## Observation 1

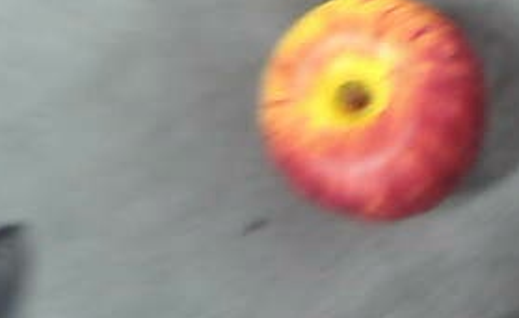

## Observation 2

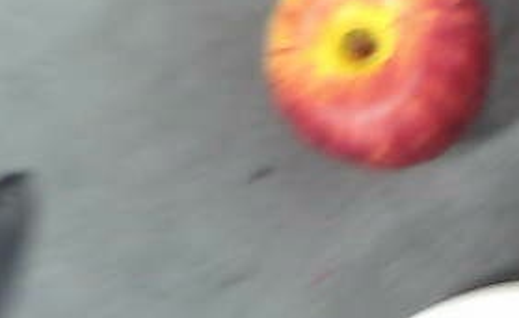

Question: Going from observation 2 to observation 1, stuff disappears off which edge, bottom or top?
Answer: bottom

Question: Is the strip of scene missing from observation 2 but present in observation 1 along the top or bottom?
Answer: top

